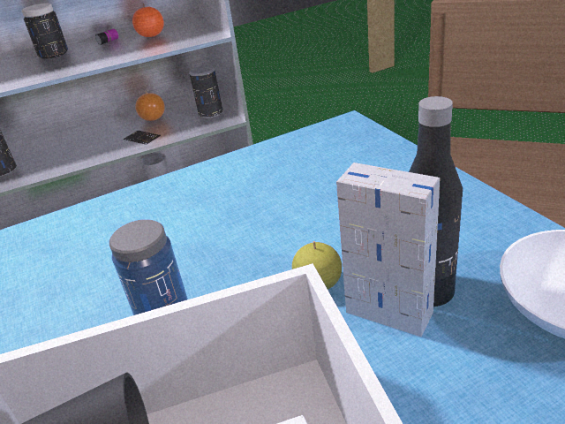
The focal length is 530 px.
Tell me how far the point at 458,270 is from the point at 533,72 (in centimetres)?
95.6

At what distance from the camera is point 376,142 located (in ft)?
3.06

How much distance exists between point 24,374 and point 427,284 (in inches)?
14.98

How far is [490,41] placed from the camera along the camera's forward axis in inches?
54.09

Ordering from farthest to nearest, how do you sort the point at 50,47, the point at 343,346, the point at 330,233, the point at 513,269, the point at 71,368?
the point at 50,47, the point at 330,233, the point at 513,269, the point at 71,368, the point at 343,346

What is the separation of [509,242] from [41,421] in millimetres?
554

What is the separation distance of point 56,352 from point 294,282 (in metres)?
0.21

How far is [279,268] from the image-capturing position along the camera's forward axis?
68.4cm

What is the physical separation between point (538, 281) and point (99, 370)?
0.47m

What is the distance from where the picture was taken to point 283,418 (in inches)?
19.63

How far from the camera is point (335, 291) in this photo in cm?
63.8

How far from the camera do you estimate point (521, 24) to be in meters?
1.32

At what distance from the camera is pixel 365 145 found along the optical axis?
0.93m

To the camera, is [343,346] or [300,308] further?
[300,308]

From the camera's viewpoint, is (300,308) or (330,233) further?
(330,233)

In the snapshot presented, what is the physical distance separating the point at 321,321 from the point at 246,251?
268 mm

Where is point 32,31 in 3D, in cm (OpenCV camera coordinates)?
(-58.0, -41.9, 124.0)

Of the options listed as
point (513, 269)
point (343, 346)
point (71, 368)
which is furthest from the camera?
point (513, 269)

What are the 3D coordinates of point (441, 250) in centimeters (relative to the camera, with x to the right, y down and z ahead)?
(16.5, 4.0, 55.3)

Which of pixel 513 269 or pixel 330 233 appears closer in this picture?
pixel 513 269

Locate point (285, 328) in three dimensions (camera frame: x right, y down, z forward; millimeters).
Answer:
(3, 112, 514)

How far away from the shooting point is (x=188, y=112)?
1.46 meters

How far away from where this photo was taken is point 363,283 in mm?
565
